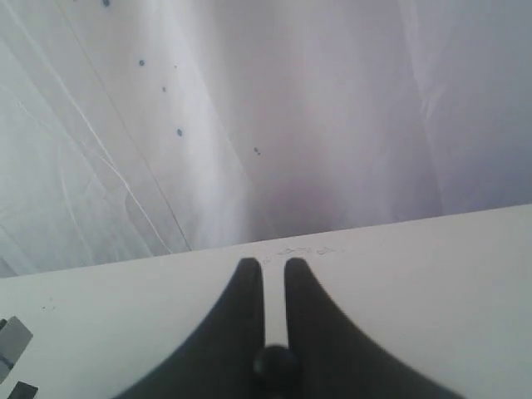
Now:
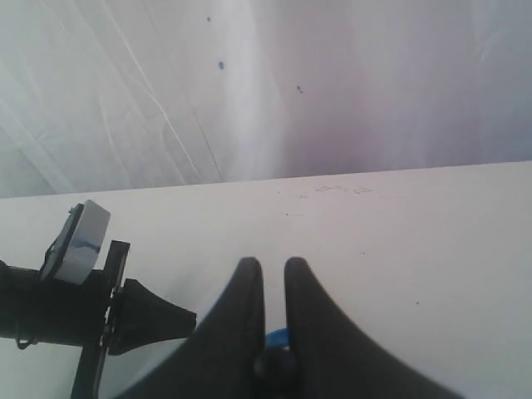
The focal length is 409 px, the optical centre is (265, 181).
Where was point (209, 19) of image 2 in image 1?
[164, 89]
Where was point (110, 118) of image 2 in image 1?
[71, 192]
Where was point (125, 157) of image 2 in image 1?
[87, 232]
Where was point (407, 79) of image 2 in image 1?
[361, 135]
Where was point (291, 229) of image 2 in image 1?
hidden
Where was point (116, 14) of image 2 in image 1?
[73, 90]
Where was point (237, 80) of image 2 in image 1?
[196, 146]
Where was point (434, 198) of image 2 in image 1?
[398, 253]
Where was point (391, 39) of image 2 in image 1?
[341, 98]
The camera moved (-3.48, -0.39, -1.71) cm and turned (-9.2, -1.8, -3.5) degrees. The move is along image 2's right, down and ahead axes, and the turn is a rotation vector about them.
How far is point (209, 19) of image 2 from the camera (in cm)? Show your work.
In image 1: (164, 89)
Lens distortion: small
Without the rotation = (164, 89) rotated by (9.2, 1.8, 3.5) degrees = (181, 12)
Parallax in x = 181 − 209 = -28 px
Pixels from centre = 181 − 265 = -84 px
Depth = (focal length × move right − pixels from centre × move ahead) ÷ parallax = (409 × (-3.48) − (-84) × (-1.71)) ÷ (-28) = (-1423.32 − 143.64) ÷ (-28) = -1566.96 ÷ (-28) = 56.0 cm
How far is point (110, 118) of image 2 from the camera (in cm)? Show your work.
In image 1: (71, 192)
Lens distortion: small
Without the rotation = (71, 192) rotated by (9.2, 1.8, 3.5) degrees = (86, 115)
Parallax in x = 86 − 110 = -24 px
Pixels from centre = 86 − 265 = -179 px
Depth = (focal length × move right − pixels from centre × move ahead) ÷ parallax = (409 × (-3.48) − (-179) × (-1.71)) ÷ (-24) = (-1423.32 − 306.09) ÷ (-24) = -1729.41 ÷ (-24) = 72.1 cm
